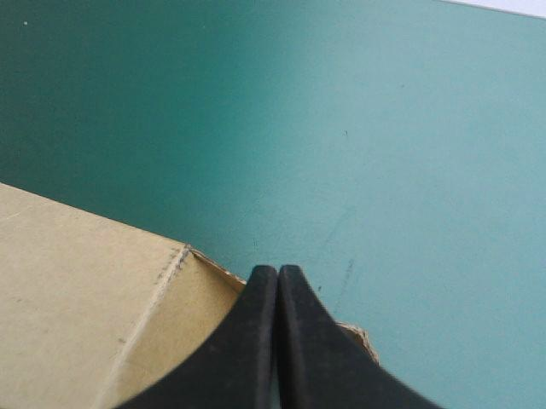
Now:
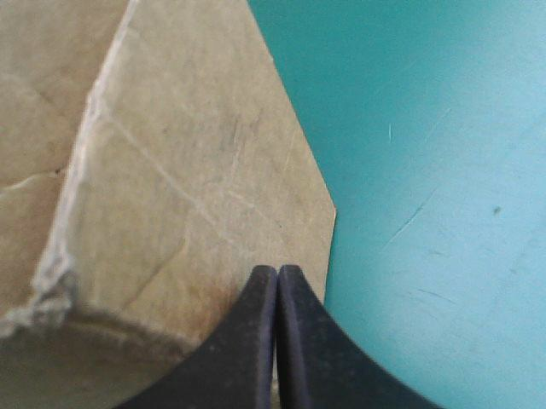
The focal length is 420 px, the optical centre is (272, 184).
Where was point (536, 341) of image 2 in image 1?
hidden
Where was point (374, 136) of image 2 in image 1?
[241, 254]
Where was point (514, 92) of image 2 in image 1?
[312, 217]
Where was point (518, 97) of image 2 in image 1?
[315, 220]
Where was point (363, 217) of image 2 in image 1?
hidden
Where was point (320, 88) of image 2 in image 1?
[200, 222]
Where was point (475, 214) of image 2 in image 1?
hidden
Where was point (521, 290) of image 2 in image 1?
hidden
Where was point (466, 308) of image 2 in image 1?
hidden
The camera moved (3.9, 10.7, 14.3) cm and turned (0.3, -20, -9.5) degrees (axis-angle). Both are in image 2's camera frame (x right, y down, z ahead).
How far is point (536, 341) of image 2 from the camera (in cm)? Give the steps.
Same point in image 1: hidden, so can't triangulate
Depth ≈ 19.1 cm
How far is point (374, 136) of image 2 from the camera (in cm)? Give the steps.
Same point in image 1: (241, 254)
Lens distortion: small
Corrected for the turn = (241, 254) rotated by (-0.3, 20, 9.5) degrees = (378, 265)
Shift in y = 265 − 136 = 129 px
Pixels from centre = 265 − 184 = 81 px
Depth = (focal length × move down − pixels from centre × move ahead) ÷ shift = (420 × 10.7 − 81 × 14.3) ÷ 129 = (4494 − 1158.3) ÷ 129 = 3335.7 ÷ 129 = 25.9 cm
